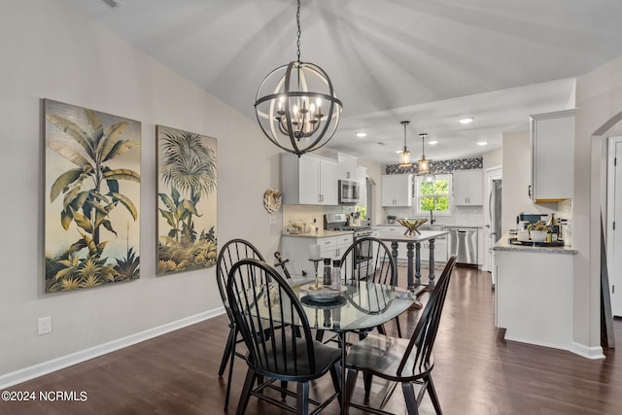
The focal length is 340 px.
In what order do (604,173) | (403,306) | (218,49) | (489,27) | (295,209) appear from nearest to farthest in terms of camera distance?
(403,306)
(489,27)
(218,49)
(604,173)
(295,209)

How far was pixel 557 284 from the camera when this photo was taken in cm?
321

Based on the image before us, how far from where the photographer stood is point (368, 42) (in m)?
3.10

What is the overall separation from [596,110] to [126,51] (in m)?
4.32

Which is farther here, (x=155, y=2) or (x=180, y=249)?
(x=180, y=249)

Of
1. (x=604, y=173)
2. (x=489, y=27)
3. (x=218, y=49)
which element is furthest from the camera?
(x=604, y=173)

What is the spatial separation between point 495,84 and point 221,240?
3.48m

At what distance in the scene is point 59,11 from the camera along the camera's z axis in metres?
2.86

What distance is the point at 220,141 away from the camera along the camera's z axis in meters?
4.29

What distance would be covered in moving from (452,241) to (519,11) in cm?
571

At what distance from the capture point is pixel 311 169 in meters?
5.52

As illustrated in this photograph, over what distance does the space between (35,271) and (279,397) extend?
215 centimetres

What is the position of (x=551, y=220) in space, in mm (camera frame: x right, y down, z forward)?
(2721, 143, 3889)

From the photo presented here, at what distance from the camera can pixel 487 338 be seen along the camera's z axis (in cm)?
338

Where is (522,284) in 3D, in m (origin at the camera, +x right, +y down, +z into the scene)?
(2.07, 0.75, 3.36)

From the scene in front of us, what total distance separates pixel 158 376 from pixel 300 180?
10.7 ft

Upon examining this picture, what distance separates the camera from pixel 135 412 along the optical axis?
221 cm

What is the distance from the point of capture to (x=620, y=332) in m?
3.55

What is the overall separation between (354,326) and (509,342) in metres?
2.34

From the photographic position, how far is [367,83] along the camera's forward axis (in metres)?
3.74

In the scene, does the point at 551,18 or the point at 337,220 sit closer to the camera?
the point at 551,18

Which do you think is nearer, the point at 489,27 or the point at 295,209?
the point at 489,27

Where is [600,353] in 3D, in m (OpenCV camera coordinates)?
(2.50, 1.26, 2.97)
